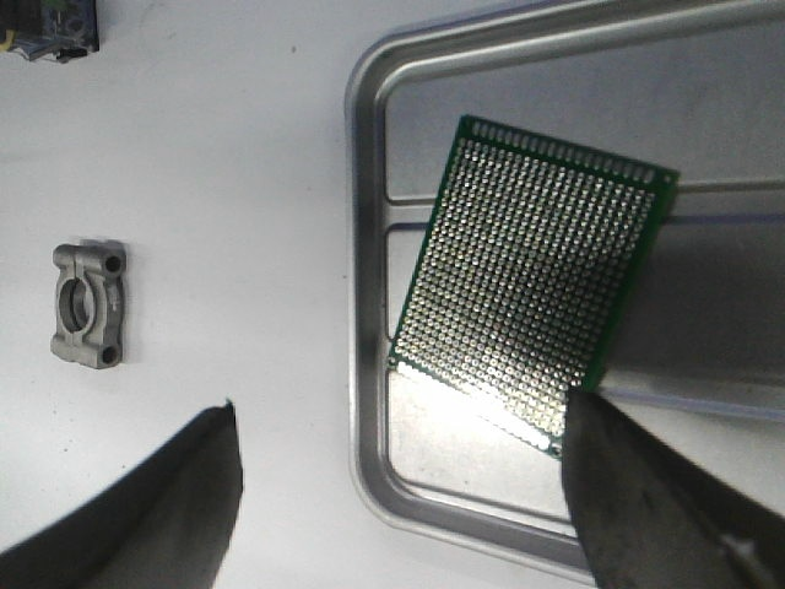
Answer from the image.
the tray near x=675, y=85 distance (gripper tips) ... 0.107 m
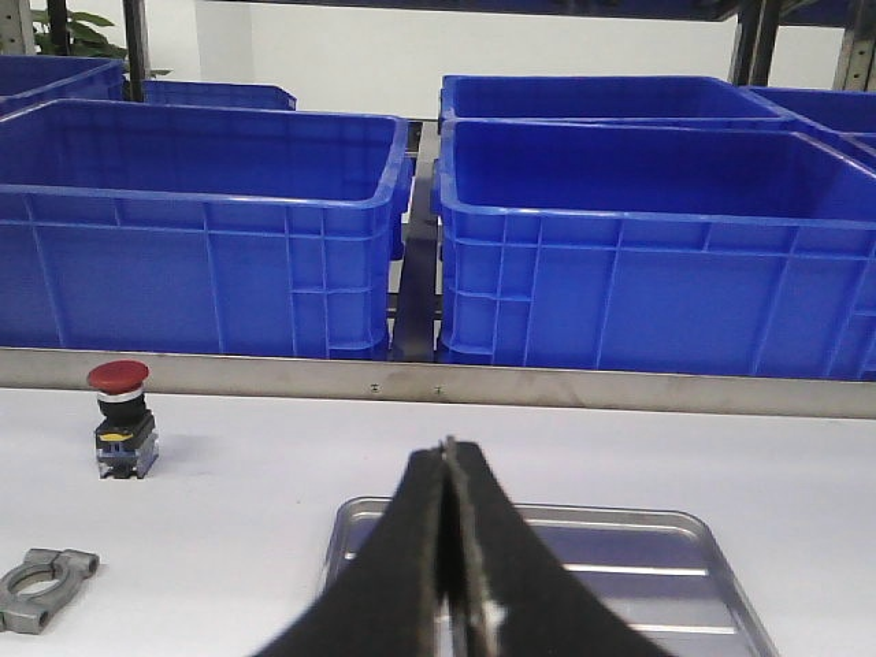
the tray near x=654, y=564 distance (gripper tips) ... 0.337 m
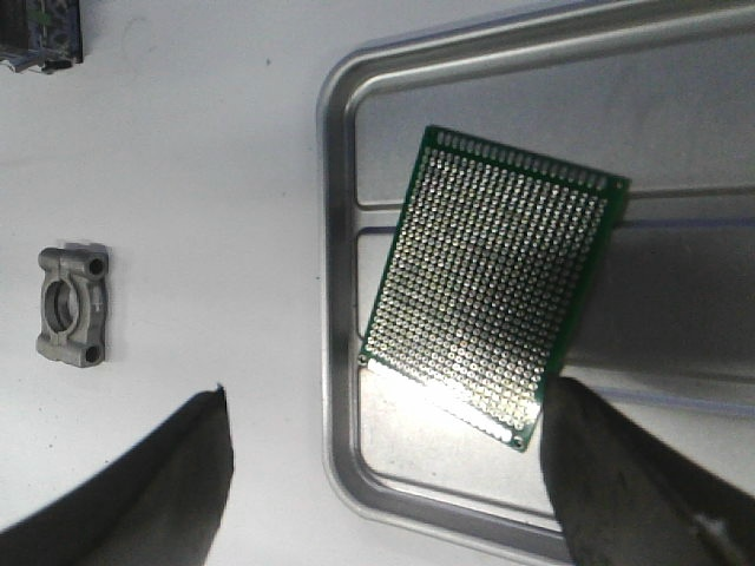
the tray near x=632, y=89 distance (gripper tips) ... 0.105 m
